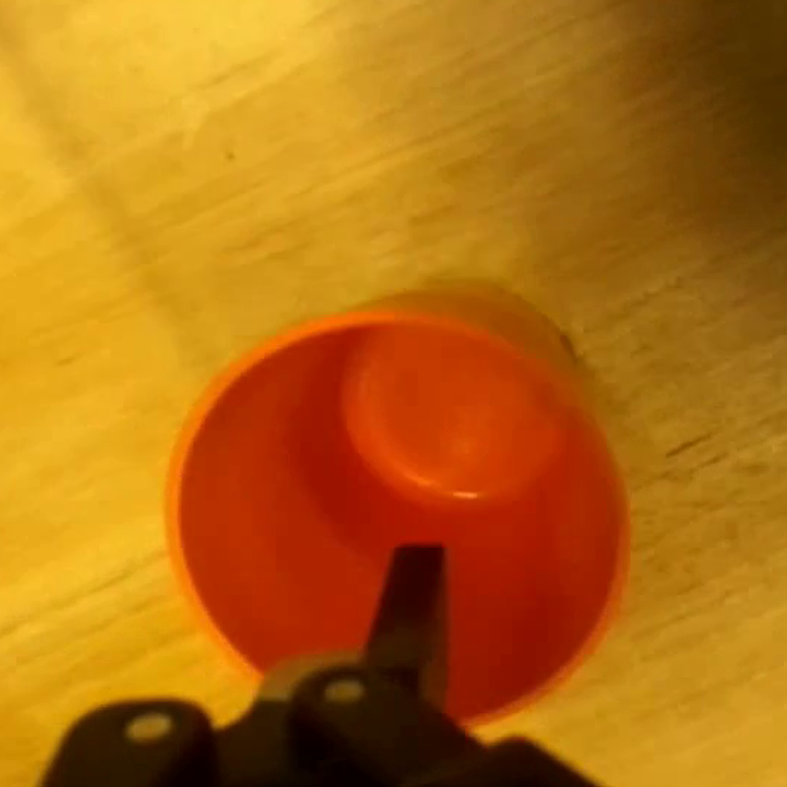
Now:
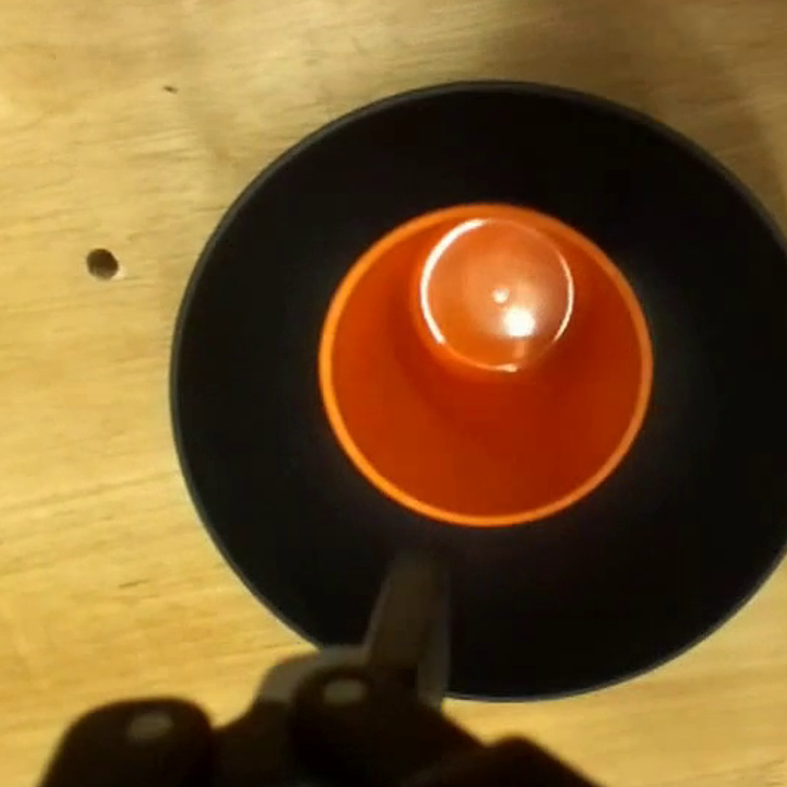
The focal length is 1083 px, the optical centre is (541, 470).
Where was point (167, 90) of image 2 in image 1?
out of view
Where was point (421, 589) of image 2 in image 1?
on the gripper
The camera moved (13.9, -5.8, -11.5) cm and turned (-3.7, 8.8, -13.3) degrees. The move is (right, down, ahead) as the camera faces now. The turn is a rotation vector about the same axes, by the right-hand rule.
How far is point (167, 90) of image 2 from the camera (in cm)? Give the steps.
Same point in image 1: out of view, so can't triangulate
Estimated depth ≈ 30.9 cm
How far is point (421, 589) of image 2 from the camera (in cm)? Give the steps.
Same point in image 1: it moves with the camera, so can't triangulate
Estimated depth ≈ 14.1 cm
